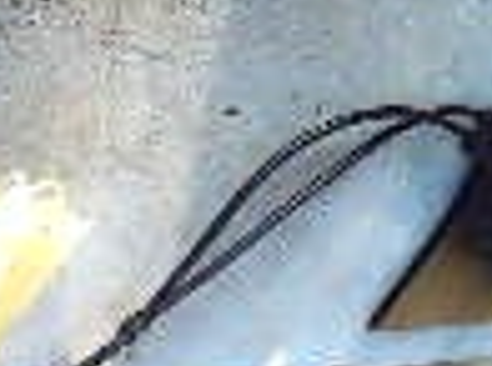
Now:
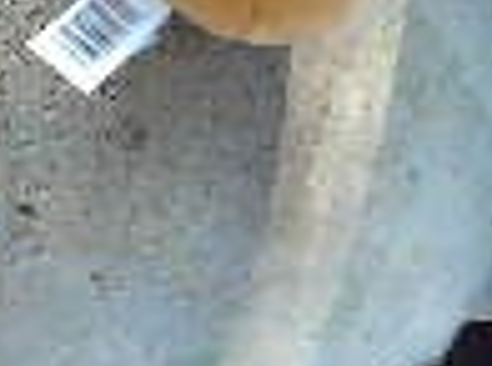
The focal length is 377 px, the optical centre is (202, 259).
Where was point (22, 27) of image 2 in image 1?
out of view
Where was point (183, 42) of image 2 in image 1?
out of view
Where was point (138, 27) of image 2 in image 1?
out of view
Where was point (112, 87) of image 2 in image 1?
out of view
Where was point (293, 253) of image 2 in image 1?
out of view
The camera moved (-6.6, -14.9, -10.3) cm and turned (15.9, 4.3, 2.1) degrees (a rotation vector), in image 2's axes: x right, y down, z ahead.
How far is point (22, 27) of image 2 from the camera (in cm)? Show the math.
Same point in image 1: out of view, so can't triangulate
Depth ≈ 11.4 cm
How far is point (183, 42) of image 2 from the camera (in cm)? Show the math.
Same point in image 1: out of view, so can't triangulate
Depth ≈ 14.2 cm
